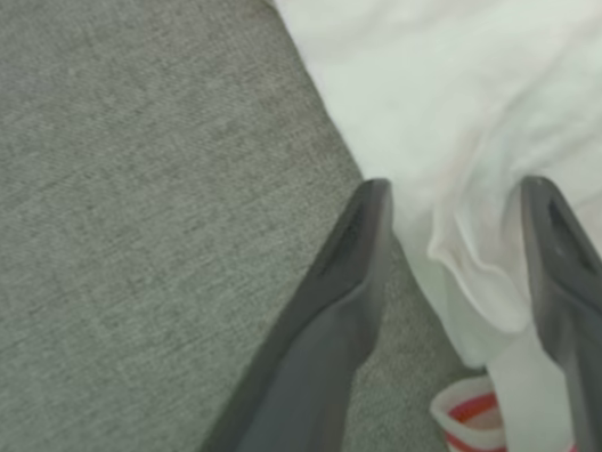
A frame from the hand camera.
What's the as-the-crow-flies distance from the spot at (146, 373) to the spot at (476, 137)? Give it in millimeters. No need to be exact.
90 millimeters

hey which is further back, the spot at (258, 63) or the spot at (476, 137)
The spot at (258, 63)

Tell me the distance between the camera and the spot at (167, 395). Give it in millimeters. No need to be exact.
137 millimeters

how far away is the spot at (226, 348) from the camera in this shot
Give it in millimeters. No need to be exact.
135 millimeters

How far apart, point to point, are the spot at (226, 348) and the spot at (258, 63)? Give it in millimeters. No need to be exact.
67 millimeters

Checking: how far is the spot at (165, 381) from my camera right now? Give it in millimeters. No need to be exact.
137 millimeters

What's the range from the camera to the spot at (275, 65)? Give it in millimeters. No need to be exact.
136 millimeters

